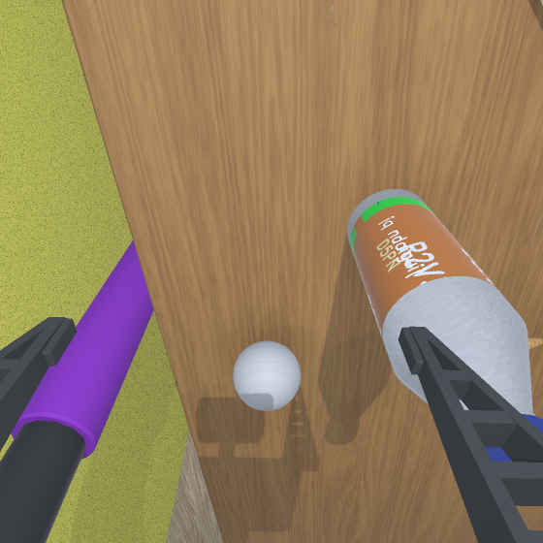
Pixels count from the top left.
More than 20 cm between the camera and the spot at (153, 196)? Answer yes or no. yes
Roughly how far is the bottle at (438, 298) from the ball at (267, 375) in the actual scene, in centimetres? around 18 cm
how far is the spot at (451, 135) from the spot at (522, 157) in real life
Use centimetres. around 5 cm
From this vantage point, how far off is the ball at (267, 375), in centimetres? around 31 cm
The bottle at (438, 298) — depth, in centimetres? around 17 cm
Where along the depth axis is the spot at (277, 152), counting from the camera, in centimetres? around 26 cm
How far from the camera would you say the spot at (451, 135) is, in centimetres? around 25 cm
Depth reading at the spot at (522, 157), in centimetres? around 26 cm
